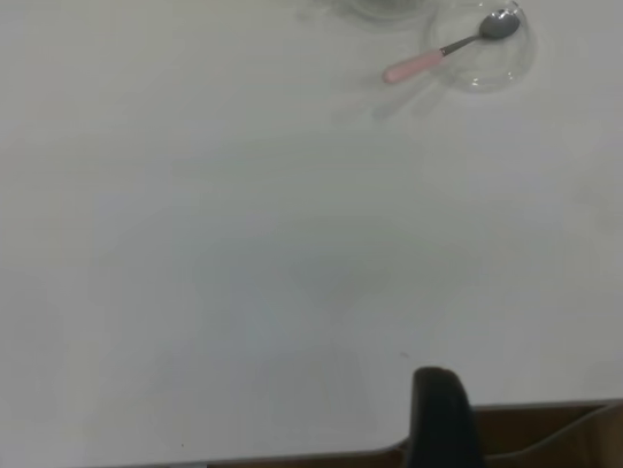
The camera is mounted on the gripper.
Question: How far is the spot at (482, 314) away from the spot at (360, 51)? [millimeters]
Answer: Around 236 mm.

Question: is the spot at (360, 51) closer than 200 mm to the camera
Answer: no

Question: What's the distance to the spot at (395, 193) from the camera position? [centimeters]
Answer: The depth is 52.4 cm.

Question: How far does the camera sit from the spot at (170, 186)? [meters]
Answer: Looks like 0.533 m.

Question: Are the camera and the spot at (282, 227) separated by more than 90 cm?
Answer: no

